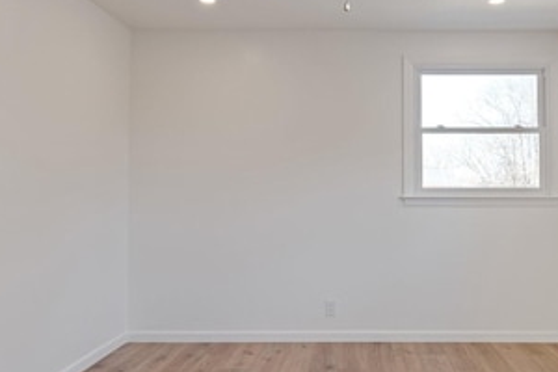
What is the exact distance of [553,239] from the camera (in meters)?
3.65

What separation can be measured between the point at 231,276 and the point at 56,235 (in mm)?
1313

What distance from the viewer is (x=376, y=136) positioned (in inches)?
152

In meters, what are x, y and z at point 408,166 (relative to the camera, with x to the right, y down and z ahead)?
(1.06, -0.15, 3.83)

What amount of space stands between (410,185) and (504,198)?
0.76 metres

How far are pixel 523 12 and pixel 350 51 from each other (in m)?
1.31

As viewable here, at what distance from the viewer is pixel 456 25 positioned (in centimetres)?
364

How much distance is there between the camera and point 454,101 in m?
3.85

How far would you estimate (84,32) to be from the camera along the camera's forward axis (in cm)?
356

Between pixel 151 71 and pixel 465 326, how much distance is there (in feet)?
10.6

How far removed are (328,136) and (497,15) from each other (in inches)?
60.7

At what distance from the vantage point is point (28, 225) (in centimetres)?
301

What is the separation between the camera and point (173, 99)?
412 cm

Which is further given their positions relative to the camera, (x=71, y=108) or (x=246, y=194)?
(x=246, y=194)

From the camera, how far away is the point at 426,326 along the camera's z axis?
3.77 metres

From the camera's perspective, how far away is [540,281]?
12.0 feet

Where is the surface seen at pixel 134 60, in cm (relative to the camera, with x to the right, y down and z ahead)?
(-111, -100, 417)

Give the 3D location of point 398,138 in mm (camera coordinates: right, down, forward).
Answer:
(981, -377, 3840)

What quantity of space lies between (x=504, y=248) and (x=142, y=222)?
2.91 metres
